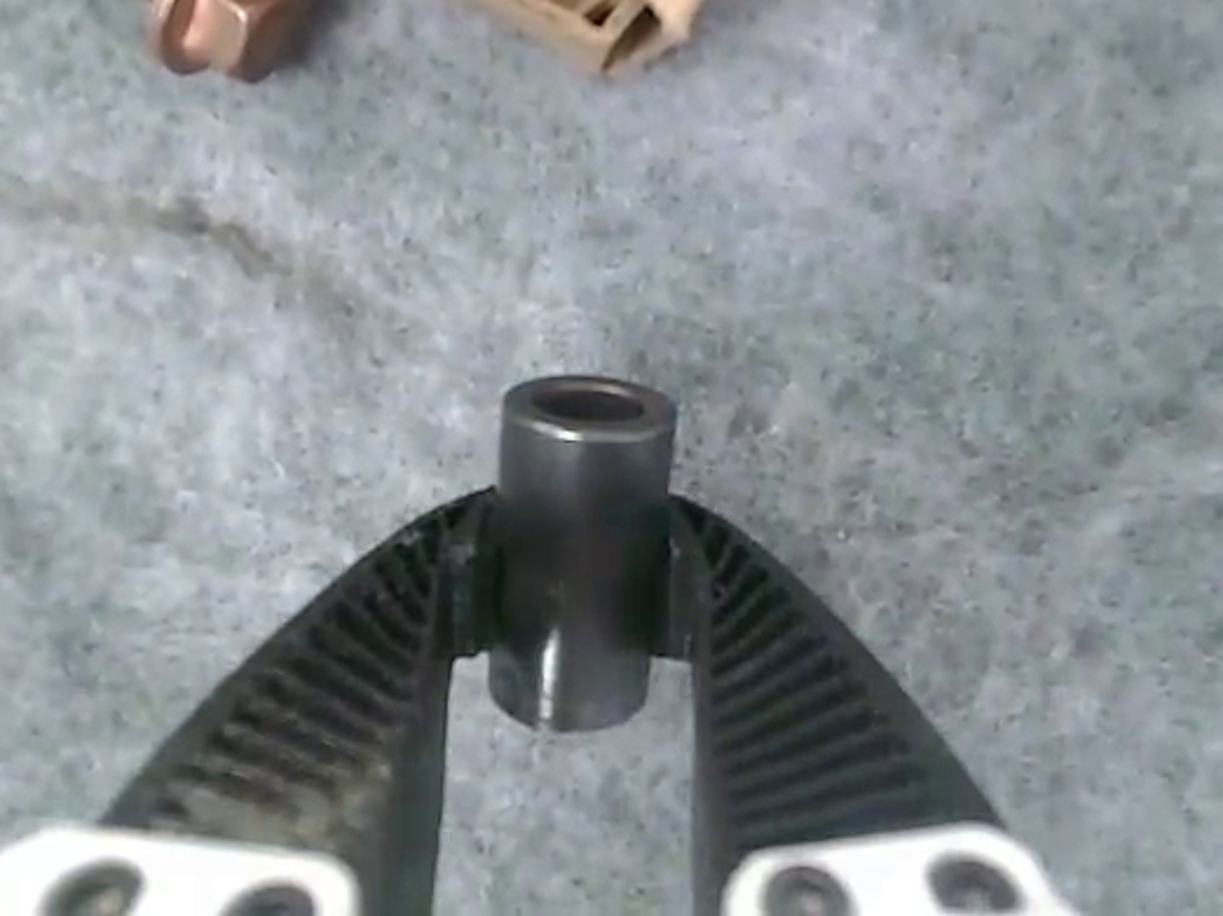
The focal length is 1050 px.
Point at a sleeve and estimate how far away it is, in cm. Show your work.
Position in the image: (586, 497)
Opposite edges: (579, 376), (579, 729)
Apparent size = 729 − 376 = 353 px
Real size ≈ 3.9 cm
Depth = focal length × real size ÷ apparent size = 1050 × 3.9 ÷ 353 = 11.6 cm
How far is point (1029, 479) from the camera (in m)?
0.143
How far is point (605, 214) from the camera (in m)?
0.137
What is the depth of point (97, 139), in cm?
13.2
